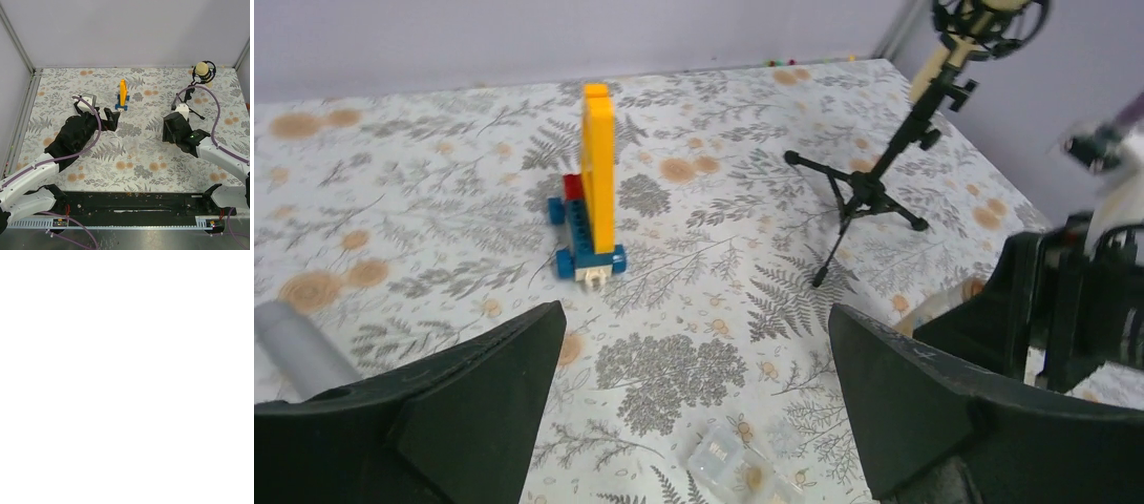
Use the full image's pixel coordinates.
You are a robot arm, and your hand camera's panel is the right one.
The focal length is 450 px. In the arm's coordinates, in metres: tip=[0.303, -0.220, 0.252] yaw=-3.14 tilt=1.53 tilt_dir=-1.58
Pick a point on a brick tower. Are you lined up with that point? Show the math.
Brick tower: at (595, 178)
Where the gripper would land if it went straight down: (624, 472)
Offset right in the image ≈ -0.053 m
Offset up in the image ≈ 0.173 m
Image right, in the arm's axes = (cos(yaw), sin(yaw)) = (cos(-3.14), sin(-3.14)) = (-1.000, -0.002)
Image up, in the arm's axes = (-sin(yaw), cos(yaw)) = (0.002, -1.000)
Move = offset right × image right + offset up × image up = -0.053 × (-1.000, -0.002) + 0.173 × (0.002, -1.000) = (0.053, -0.173) m
Goal = tip + move = (0.303, -0.220) + (0.053, -0.173) = (0.356, -0.393) m
Length of the move = √(0.053² + (-0.173)²) = 0.181 m
Lined up (within 0.02 m)? 0.181 ≥ 0.02, so no
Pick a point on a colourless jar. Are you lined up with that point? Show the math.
Colourless jar: at (739, 468)
Where the gripper would land if it went straight down: (624, 472)
Offset right in the image ≈ 0.090 m
Offset up in the image ≈ 0.008 m
Image right, in the arm's axes = (cos(yaw), sin(yaw)) = (cos(-3.14), sin(-3.14)) = (-1.000, -0.002)
Image up, in the arm's axes = (-sin(yaw), cos(yaw)) = (0.002, -1.000)
Move = offset right × image right + offset up × image up = 0.090 × (-1.000, -0.002) + 0.008 × (0.002, -1.000) = (-0.090, -0.008) m
Goal = tip + move = (0.303, -0.220) + (-0.090, -0.008) = (0.213, -0.228) m
Length of the move = √((-0.090)² + (-0.008)²) = 0.090 m
Lined up (within 0.02 m)? 0.090 ≥ 0.02, so no
